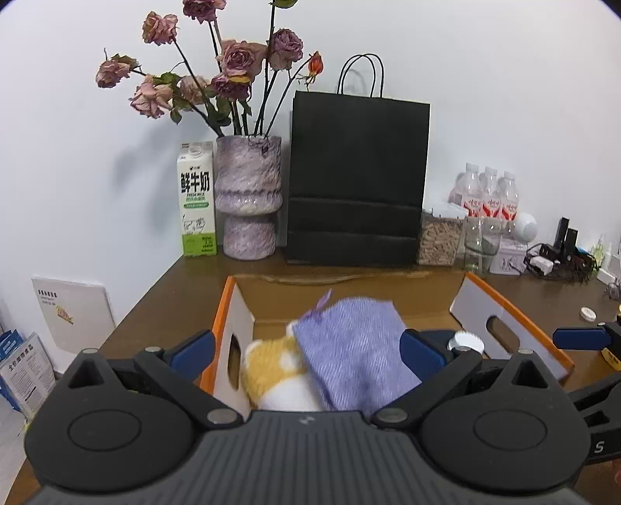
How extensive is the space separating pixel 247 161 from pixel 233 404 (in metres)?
0.402

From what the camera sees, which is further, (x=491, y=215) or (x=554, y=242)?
(x=554, y=242)

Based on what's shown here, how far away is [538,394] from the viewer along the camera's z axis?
53mm

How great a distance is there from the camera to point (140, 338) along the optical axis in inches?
12.58

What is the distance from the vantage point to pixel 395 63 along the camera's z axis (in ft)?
1.673

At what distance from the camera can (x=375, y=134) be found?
1.563 ft

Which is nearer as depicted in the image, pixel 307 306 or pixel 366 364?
pixel 366 364

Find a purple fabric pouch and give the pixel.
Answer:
(355,349)

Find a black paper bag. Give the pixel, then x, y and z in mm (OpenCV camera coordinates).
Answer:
[357, 182], at (89, -140, 510)

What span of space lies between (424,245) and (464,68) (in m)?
0.443

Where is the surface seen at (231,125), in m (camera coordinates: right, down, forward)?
(-0.147, -0.254, 0.494)

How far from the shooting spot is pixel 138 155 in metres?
0.589

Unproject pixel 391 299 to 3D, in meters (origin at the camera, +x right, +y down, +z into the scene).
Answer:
(0.110, 0.053, 0.376)

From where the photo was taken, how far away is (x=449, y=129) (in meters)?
0.562

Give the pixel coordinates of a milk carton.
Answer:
(196, 198)

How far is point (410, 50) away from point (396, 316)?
58.8 cm

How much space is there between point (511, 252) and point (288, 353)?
1.843 feet

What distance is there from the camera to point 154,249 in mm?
680

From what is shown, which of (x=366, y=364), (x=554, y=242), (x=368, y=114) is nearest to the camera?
(x=366, y=364)

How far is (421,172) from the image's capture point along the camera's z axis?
490 mm
